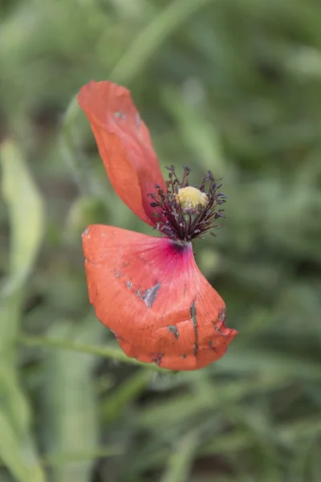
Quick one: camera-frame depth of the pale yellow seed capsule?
It's roughly 196 millimetres from the lens.
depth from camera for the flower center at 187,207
Around 196 millimetres.
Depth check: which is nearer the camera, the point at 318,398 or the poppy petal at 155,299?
Looks like the poppy petal at 155,299.
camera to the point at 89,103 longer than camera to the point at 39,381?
no
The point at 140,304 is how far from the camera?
I'd say 178 millimetres.
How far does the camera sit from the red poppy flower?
Approximately 189 millimetres.
